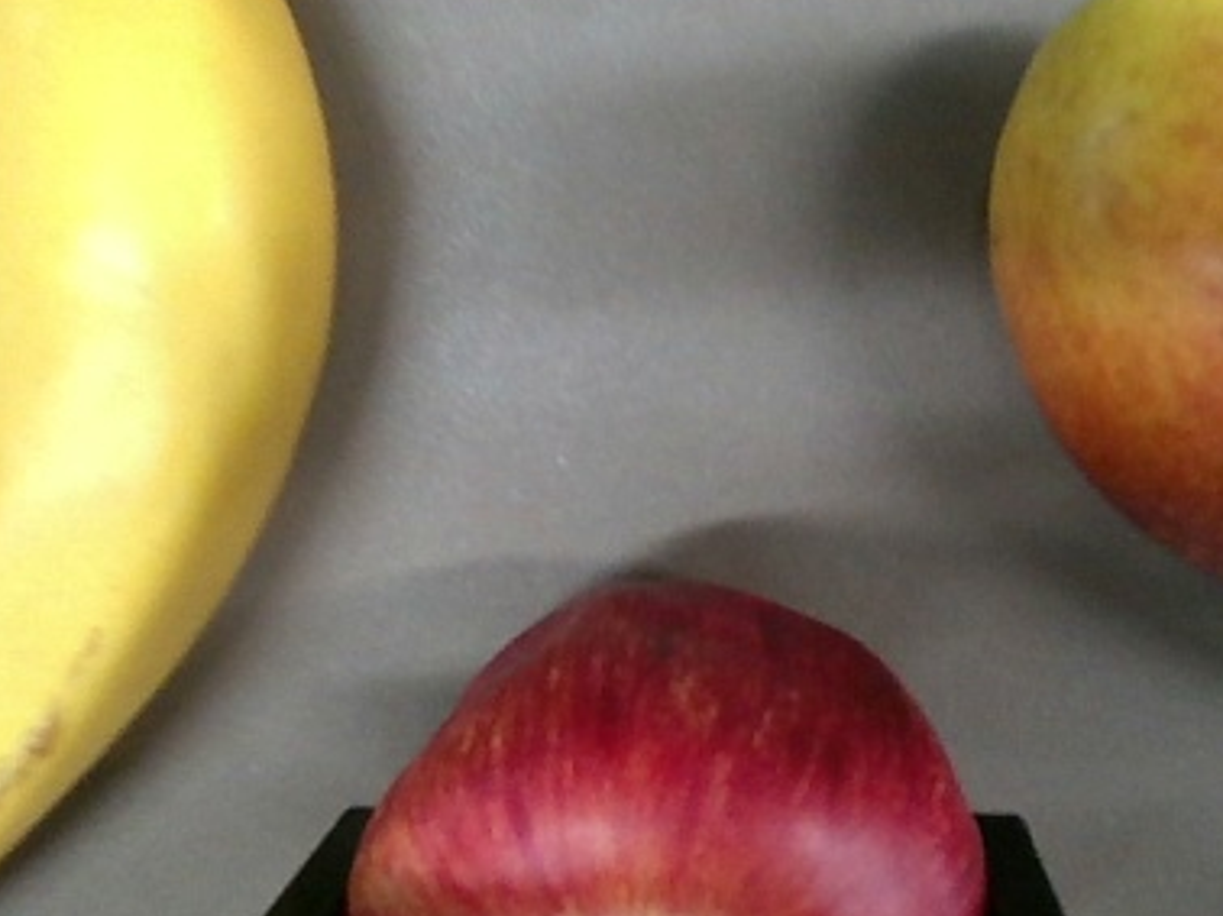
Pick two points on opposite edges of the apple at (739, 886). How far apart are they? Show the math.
Actual size ≈ 6.3 cm
Opposite edges: (351, 886), (981, 886)
Size in pixels = 981 - 351 = 630 px
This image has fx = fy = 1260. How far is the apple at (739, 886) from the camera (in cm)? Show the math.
Depth = focal length * actual size / size in pixels = 1260 * 6.3 / 630 = 12.6 cm
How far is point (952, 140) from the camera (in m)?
0.171
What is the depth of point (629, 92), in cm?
17.0
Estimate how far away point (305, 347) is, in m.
0.156
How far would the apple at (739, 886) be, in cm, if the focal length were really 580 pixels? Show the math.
Depth = focal length * actual size / size in pixels = 580 * 6.3 / 630 = 5.8 cm
